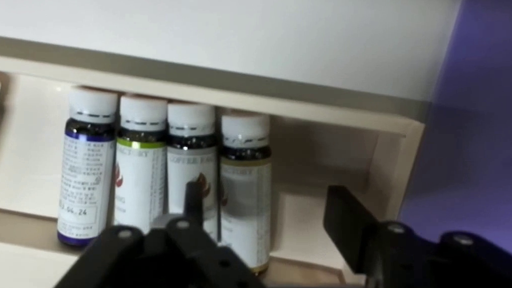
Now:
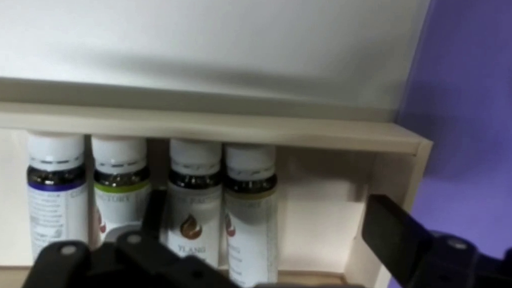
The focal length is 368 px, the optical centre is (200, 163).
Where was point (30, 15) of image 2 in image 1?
[117, 9]
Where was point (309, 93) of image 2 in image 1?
[361, 83]
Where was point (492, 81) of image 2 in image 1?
out of view
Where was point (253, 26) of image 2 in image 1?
[308, 19]
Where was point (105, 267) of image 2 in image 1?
on the gripper
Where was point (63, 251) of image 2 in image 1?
on the gripper
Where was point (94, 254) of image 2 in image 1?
on the gripper
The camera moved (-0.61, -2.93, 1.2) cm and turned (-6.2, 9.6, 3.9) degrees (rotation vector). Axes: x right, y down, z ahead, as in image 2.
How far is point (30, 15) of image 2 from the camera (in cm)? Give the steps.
In image 1: (117, 9)
Lens distortion: small
Corrected for the turn = (117, 9) rotated by (6.2, -9.6, -3.9) degrees = (29, -42)
Parallax in y = -42 - 15 = -57 px
Pixels from centre = -42 - 163 = -205 px
Depth = (focal length * move down - pixels from centre * move ahead) / parallax = (368 * (-2.93) - (-205) * 1.2) / (-57) = (-1078.24 - (-246)) / (-57) = -832.24 / (-57) = 14.6 cm
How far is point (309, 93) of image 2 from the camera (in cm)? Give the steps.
In image 1: (361, 83)
Lens distortion: small
Corrected for the turn = (361, 83) rotated by (6.2, -9.6, -3.9) degrees = (289, 37)
Parallax in y = 37 - 93 = -56 px
Pixels from centre = 37 - 163 = -126 px
Depth = (focal length * move down - pixels from centre * move ahead) / parallax = (368 * (-2.93) - (-126) * 1.2) / (-56) = (-1078.24 - (-151.2)) / (-56) = -927.04 / (-56) = 16.6 cm
